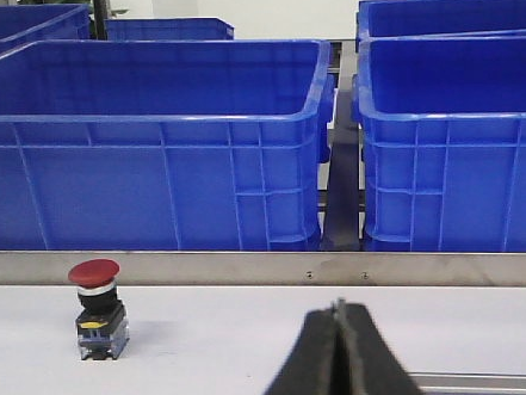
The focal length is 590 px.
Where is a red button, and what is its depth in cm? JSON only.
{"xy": [96, 272], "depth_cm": 46.9}
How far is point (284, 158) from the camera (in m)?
0.554
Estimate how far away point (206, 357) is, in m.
0.483
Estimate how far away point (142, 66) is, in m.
0.828
